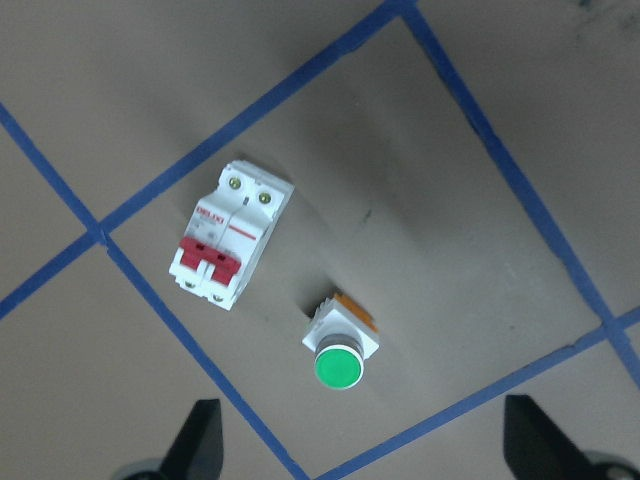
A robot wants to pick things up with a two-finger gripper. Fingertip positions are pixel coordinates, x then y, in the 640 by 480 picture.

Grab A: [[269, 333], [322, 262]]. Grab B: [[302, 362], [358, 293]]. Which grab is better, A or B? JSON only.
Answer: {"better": "B", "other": "misses"}

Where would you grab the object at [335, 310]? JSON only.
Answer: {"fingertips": [[302, 307], [380, 366]]}

